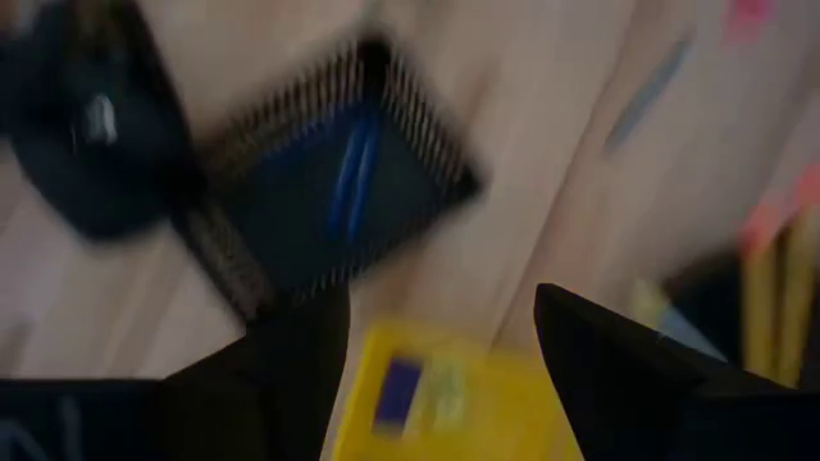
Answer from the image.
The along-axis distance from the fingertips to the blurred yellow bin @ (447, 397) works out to 12.7 centimetres.
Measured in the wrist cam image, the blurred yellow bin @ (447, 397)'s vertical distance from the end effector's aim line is 14.2 centimetres down.
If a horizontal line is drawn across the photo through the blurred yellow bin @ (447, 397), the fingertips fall above it.
